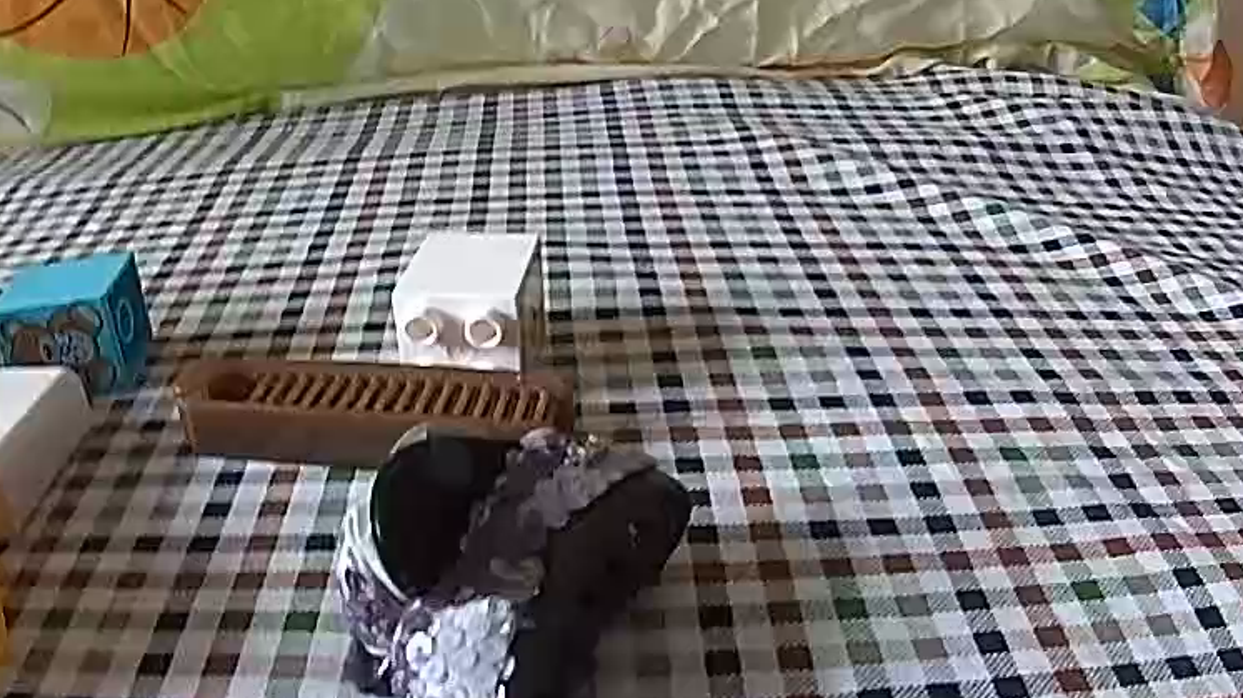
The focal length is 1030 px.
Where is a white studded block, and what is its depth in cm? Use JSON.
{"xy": [467, 302], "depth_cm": 24.6}
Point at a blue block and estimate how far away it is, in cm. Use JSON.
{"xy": [69, 339], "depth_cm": 26.9}
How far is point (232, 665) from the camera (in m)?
0.190
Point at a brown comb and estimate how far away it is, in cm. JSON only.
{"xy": [375, 407], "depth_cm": 23.7}
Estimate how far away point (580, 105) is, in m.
0.456
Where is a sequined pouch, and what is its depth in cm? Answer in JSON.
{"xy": [507, 590], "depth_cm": 16.3}
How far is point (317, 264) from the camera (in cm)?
34.0
